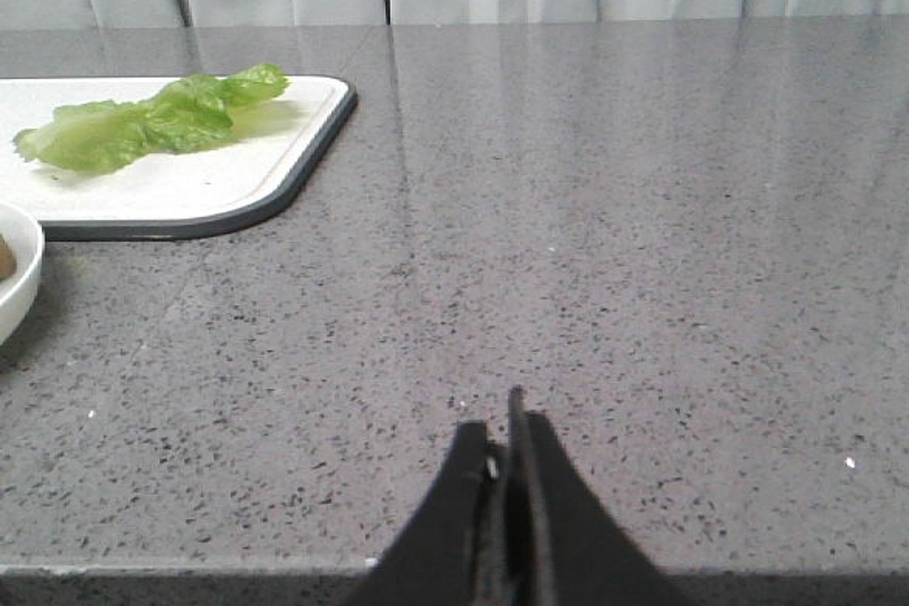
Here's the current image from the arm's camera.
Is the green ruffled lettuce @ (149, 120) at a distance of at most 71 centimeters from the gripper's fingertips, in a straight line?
yes
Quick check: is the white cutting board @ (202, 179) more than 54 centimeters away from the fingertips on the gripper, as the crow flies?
no
